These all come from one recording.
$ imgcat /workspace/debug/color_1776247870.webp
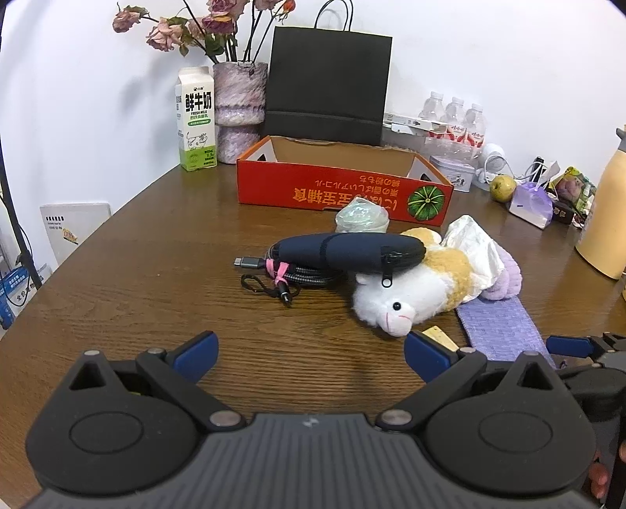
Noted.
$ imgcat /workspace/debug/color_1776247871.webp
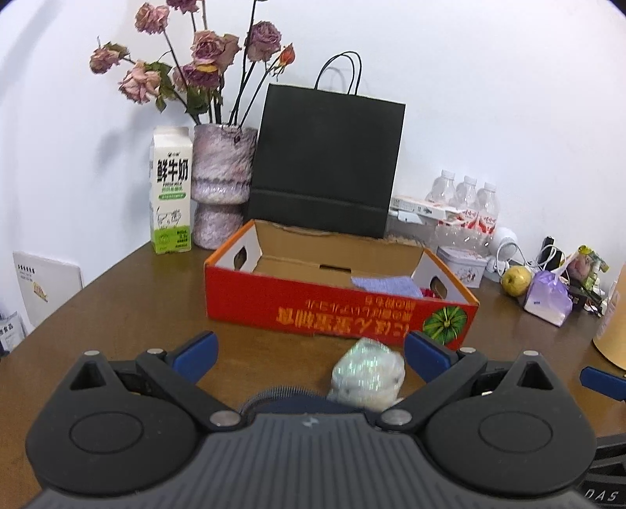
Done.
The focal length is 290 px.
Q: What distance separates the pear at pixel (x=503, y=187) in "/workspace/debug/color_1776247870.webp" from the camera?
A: Estimated at 571 mm.
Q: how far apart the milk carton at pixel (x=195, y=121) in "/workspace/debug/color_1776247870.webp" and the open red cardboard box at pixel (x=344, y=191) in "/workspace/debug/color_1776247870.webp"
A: About 371 mm apart.
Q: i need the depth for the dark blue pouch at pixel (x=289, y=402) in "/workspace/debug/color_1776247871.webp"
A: 205 mm or so.
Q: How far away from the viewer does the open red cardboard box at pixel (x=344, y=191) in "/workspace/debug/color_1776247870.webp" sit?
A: 414 mm.
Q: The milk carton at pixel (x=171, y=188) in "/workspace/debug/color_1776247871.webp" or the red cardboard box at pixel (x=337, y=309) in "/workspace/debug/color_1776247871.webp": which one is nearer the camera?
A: The red cardboard box sits closer.
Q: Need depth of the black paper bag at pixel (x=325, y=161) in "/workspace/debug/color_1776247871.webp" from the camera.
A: 496 mm, roughly.
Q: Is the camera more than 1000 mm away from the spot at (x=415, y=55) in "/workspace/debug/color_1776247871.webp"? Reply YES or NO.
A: NO.
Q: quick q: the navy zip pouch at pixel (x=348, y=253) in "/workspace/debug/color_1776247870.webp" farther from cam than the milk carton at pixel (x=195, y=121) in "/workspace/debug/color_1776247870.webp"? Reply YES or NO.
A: NO.
